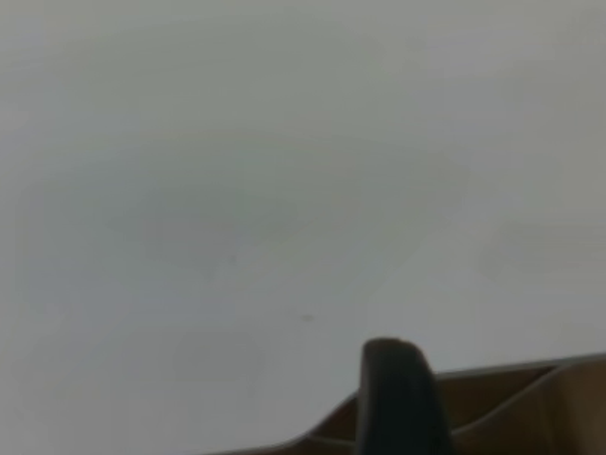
Give the depth of pixel (362, 213) relative to the camera. -> 470 mm
How distant is pixel (390, 135) from pixel (318, 111)? -> 40 mm
Estimate depth: pixel (333, 135). -> 484 mm
